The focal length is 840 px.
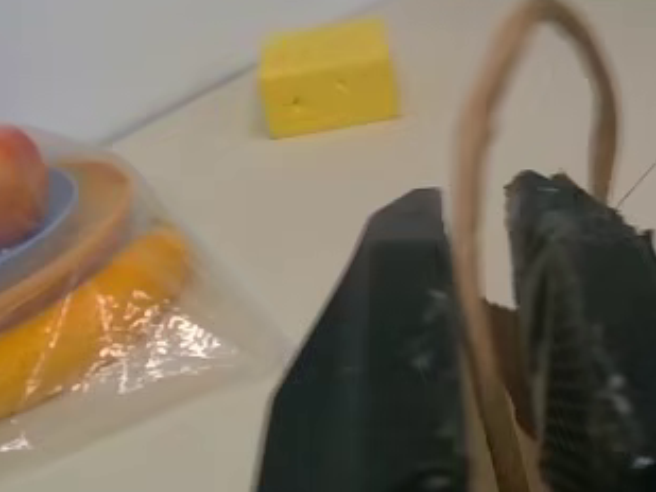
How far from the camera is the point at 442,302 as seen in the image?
7.2cm

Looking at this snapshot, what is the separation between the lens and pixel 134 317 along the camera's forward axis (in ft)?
1.50

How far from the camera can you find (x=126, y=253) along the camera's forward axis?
0.49 m

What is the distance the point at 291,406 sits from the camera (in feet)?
0.22

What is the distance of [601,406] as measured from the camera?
0.207 ft

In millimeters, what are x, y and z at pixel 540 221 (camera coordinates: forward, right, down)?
(81, 21, -2)

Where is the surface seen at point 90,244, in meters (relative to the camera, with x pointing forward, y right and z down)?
(0.479, -0.128, -0.002)

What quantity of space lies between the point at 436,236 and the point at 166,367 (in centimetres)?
36.7

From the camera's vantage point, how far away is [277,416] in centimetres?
6.7

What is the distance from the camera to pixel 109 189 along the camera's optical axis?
1.847 feet

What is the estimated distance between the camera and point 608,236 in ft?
0.25

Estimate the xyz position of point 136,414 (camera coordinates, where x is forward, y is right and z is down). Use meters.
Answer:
(0.413, -0.087, 0.077)

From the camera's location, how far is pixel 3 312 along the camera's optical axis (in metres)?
0.44
